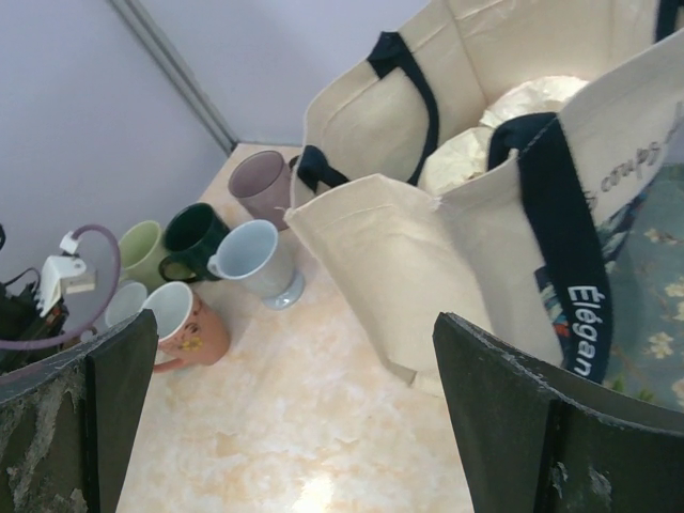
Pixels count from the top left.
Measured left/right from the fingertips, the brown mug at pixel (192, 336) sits 5 inches left.
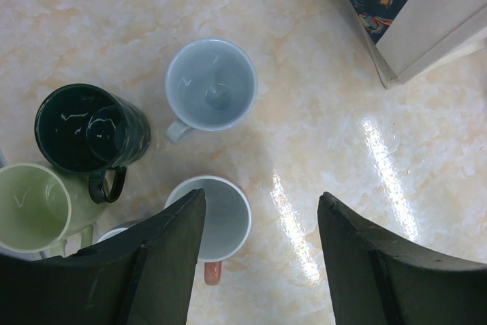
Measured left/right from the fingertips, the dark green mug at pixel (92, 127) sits 8 inches left.
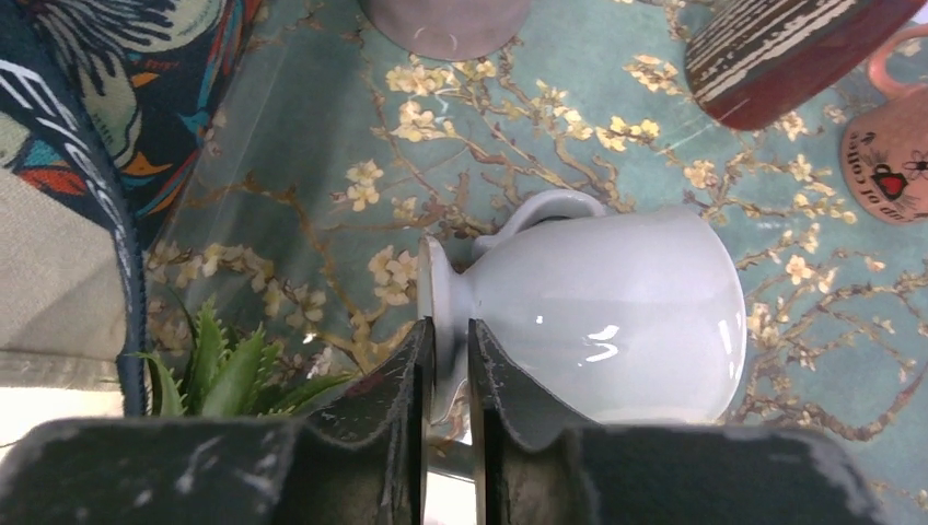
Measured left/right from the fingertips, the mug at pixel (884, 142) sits 9 inches right.
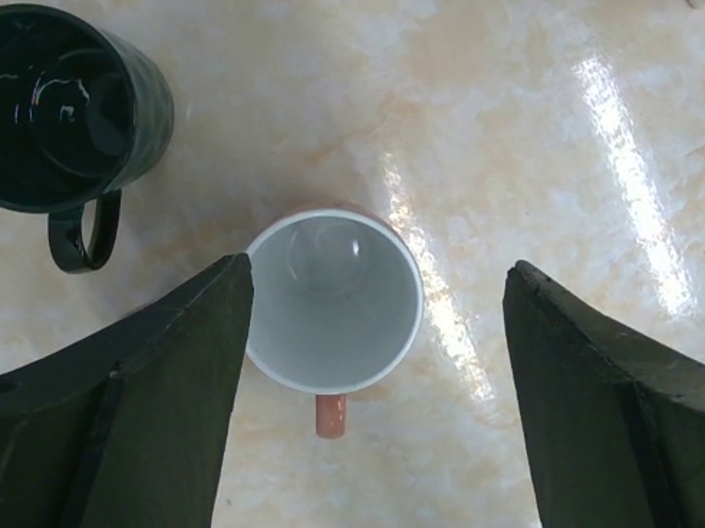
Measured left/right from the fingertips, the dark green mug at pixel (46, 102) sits 7 inches left.
